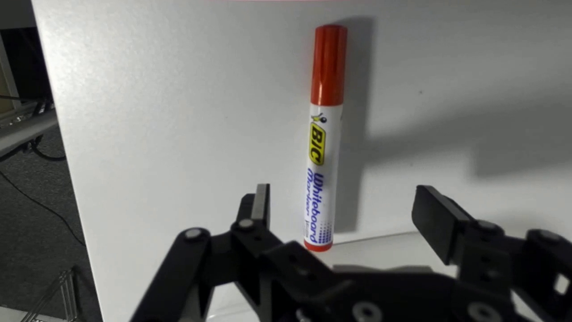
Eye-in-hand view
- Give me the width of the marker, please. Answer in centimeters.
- 1.7 centimetres
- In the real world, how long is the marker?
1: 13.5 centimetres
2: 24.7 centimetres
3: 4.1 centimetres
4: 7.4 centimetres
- 1
